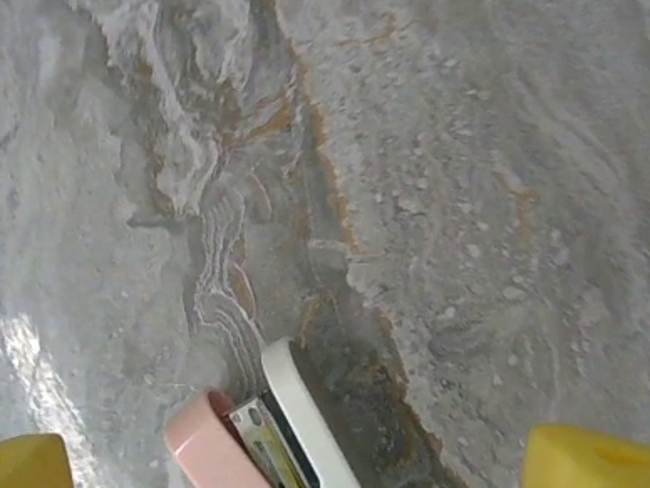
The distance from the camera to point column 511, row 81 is 0.195m.
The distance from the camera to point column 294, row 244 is 0.197m.
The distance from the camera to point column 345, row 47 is 0.203m.
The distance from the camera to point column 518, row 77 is 0.195m.
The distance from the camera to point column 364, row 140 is 0.198m.
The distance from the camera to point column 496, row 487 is 0.181m.
